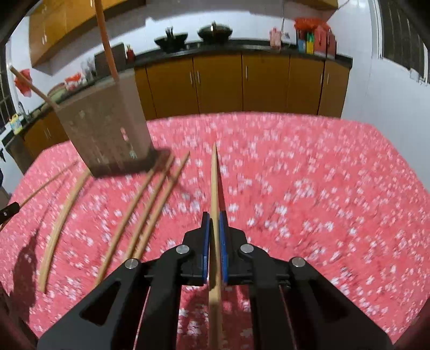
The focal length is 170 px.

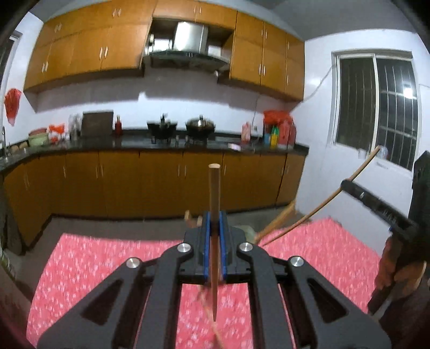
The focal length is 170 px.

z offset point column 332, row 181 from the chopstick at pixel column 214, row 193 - 1438 mm
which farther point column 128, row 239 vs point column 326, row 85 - point column 326, row 85
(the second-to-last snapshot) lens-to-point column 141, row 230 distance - 165 mm
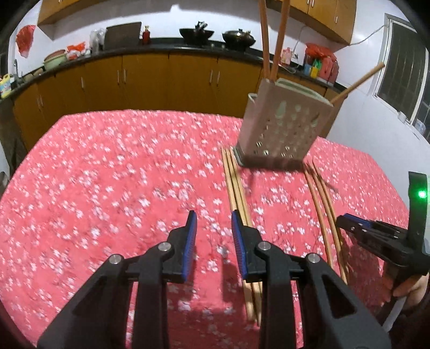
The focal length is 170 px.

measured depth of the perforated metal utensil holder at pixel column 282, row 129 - 220 mm
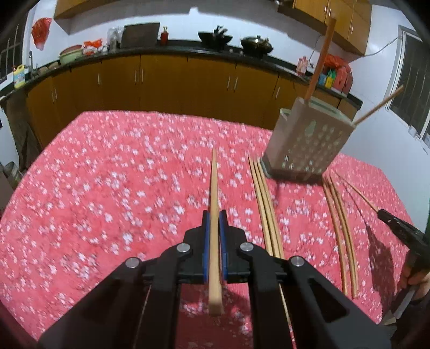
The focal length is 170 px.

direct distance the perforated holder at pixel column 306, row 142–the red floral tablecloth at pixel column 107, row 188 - 299 mm
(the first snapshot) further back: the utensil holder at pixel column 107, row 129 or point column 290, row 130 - point column 290, row 130
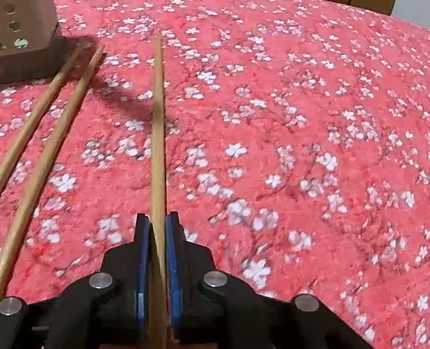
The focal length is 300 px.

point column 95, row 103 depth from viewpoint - 169 mm
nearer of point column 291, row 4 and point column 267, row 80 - point column 267, row 80
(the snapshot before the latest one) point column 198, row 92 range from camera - 1213 mm
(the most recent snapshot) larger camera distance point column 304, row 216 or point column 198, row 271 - point column 304, row 216
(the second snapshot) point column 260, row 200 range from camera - 1889 mm
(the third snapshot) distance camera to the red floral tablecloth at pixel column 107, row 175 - 203 mm
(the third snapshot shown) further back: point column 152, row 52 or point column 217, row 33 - point column 217, row 33
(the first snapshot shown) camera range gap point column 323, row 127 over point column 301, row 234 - 161 mm
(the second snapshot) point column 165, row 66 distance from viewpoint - 1495 mm
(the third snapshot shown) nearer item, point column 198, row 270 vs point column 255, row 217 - point column 198, row 270
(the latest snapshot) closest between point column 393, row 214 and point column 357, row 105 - point column 393, row 214
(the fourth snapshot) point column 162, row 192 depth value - 212 mm
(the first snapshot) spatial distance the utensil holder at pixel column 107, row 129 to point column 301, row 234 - 268 mm
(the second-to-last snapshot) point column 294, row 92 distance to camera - 1216 mm
